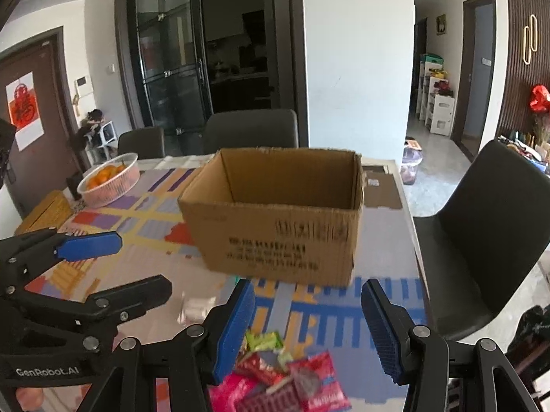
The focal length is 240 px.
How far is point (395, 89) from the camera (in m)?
1.15
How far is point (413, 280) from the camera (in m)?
0.34
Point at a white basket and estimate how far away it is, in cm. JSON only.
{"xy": [118, 191], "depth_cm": 57.8}
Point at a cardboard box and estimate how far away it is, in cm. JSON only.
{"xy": [270, 213], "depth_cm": 26.2}
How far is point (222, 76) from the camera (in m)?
3.09
